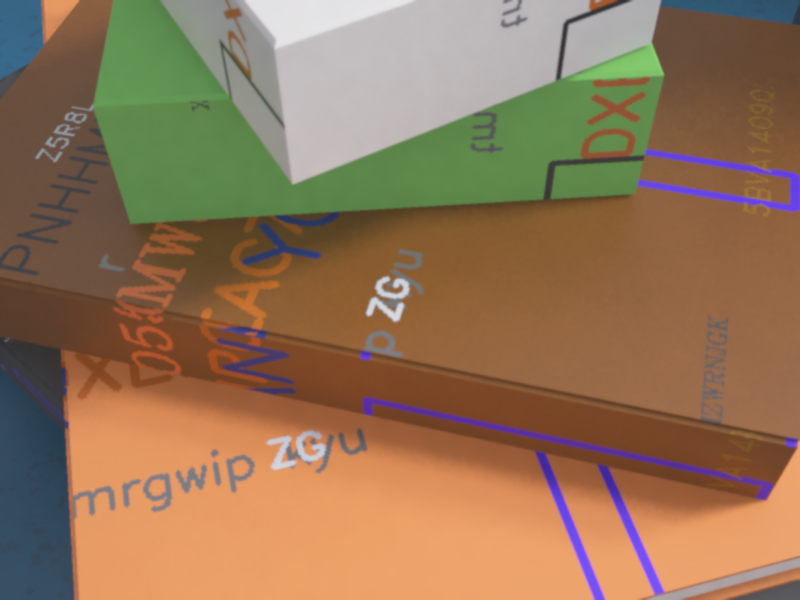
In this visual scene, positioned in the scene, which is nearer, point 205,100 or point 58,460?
point 205,100

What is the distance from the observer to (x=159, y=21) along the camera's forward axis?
0.620ft

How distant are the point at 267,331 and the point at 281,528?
3.6cm

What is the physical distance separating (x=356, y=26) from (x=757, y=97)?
117 mm

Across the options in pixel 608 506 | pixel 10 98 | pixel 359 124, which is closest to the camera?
pixel 359 124

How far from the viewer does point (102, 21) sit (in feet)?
0.796

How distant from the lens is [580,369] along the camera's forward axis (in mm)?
175

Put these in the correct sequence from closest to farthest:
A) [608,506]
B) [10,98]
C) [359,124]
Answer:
[359,124], [608,506], [10,98]

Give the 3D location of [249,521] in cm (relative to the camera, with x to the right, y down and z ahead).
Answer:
(-2.7, 4.0, 17.9)

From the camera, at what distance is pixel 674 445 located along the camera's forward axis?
0.174m

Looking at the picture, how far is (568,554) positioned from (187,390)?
8.1 centimetres

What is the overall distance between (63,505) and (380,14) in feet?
0.452

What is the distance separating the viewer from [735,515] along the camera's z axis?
0.586 feet

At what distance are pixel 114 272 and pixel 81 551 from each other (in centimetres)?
5.3

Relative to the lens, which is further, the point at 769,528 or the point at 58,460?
the point at 58,460

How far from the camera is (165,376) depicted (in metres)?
0.199

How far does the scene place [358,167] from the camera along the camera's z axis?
0.190m

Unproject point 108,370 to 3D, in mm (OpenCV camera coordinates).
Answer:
(-60, 14, 201)

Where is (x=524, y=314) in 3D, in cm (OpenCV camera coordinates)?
(2.3, 0.3, 18.3)

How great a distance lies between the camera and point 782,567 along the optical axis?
0.183 metres

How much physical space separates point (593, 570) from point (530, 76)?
8.7cm

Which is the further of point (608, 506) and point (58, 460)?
point (58, 460)

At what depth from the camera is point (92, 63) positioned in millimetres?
232
